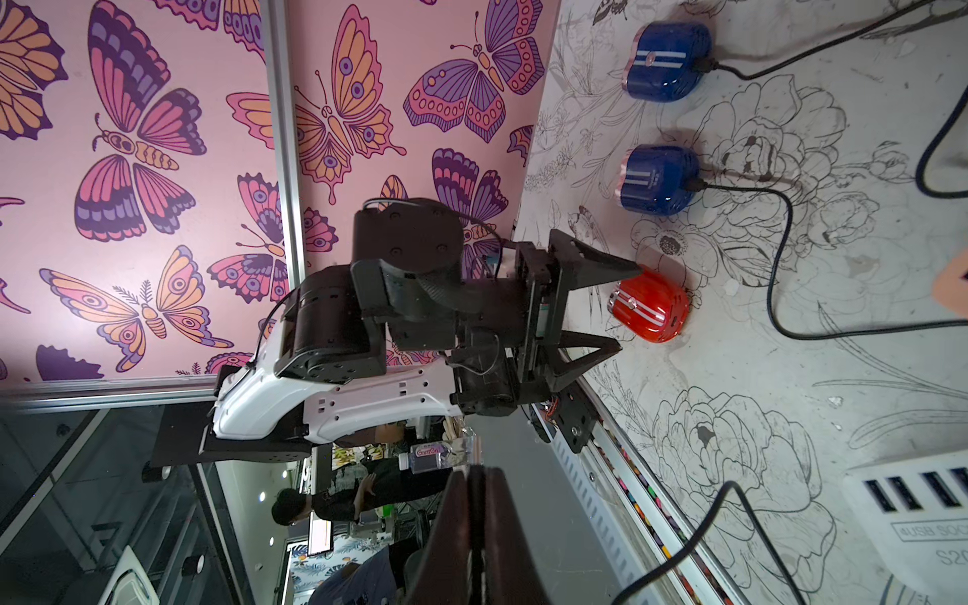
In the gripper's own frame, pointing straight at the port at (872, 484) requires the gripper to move down.
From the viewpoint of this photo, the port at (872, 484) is 18.9 centimeters away.
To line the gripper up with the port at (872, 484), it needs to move 21.9 centimeters to the right.
